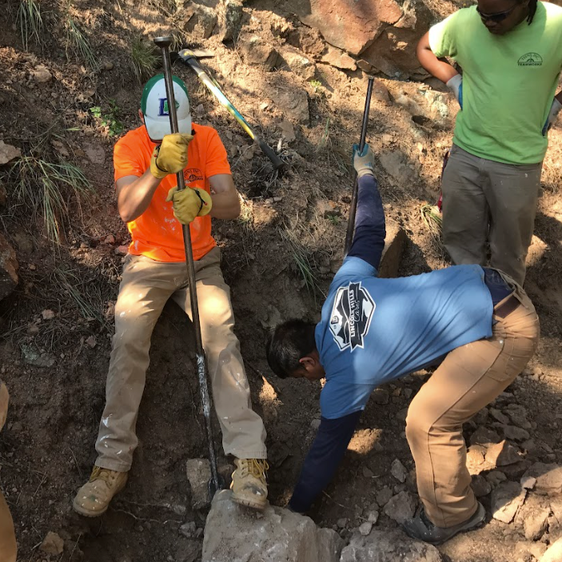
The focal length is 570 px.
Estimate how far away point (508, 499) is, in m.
2.611
